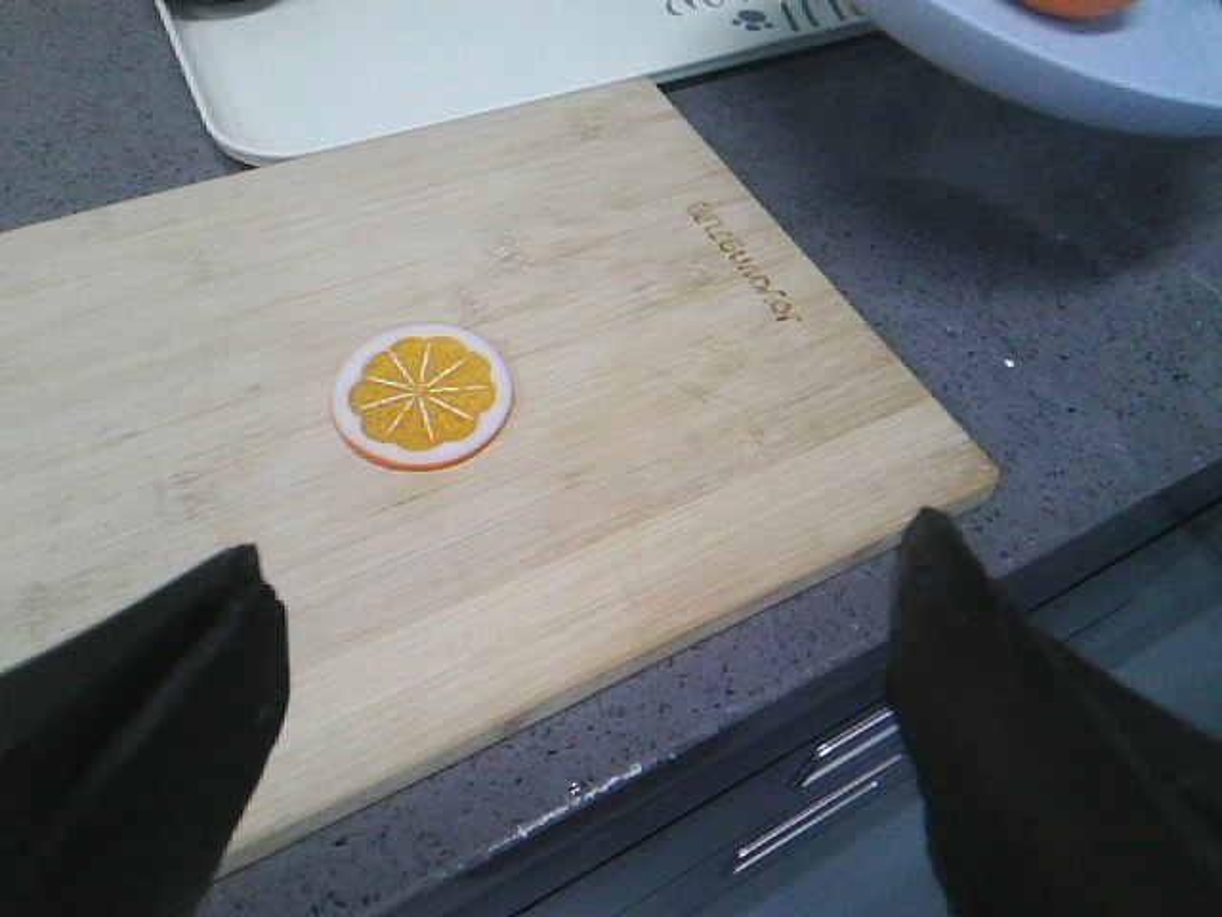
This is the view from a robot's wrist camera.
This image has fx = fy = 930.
At what distance from the camera does the thin orange slice appear? -> about 30.2 cm
The thin orange slice — how wide is it in reality? -> about 5.7 cm
